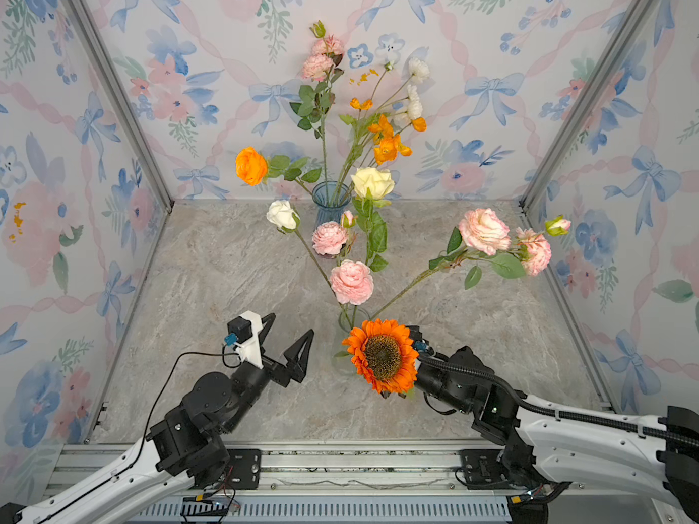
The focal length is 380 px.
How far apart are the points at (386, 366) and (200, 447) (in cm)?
30.9
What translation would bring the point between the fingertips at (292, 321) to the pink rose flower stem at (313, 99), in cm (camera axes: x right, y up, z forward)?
3.3, 48.1, 18.1
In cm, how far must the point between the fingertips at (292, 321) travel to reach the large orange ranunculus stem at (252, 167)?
30.1
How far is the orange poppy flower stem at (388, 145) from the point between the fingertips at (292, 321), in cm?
43.5
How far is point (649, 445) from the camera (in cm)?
46.3
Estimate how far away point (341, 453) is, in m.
0.792
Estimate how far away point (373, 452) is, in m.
0.793
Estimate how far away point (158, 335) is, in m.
0.947
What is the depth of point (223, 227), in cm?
117.0
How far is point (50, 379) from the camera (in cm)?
74.1
